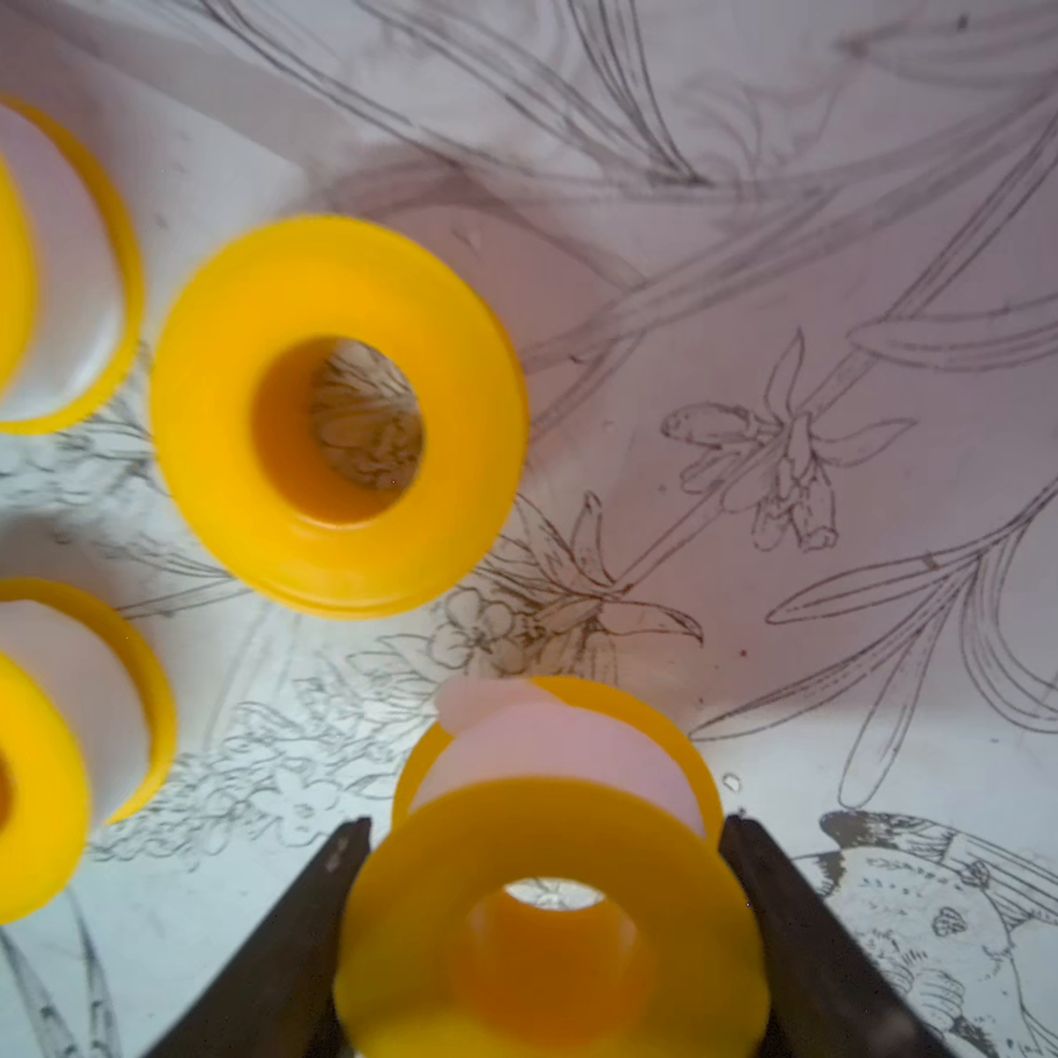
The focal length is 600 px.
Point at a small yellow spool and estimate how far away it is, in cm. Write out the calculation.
Pixel: (417, 994)
Edge pixels: (362, 868), (728, 868)
Size in pixels = 728 - 362 = 366 px
Real size: about 4.4 cm
Distance = focal length * real size / size in pixels = 600 * 4.4 / 366 = 7.2 cm
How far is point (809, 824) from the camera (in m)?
0.13
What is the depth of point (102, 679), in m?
0.12
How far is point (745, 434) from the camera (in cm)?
11.4
